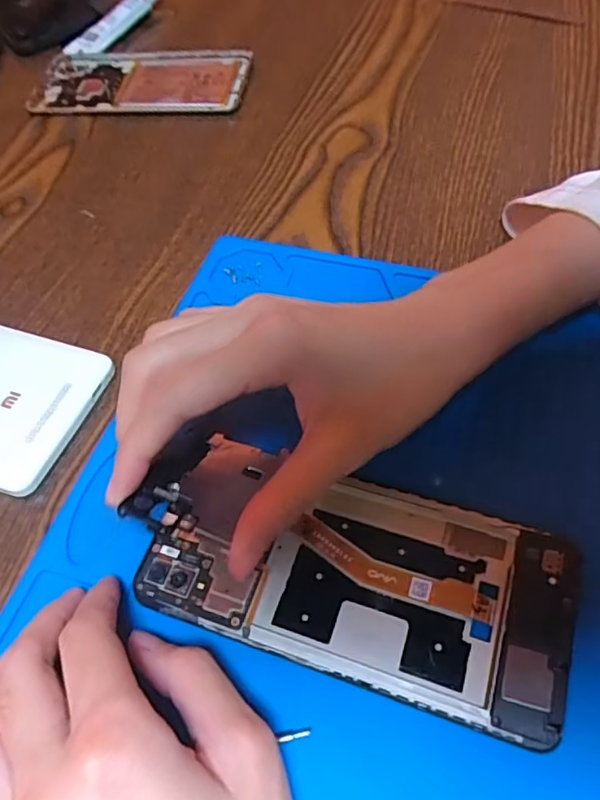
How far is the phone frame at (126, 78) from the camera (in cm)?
43.0
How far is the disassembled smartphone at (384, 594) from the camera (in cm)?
21.4
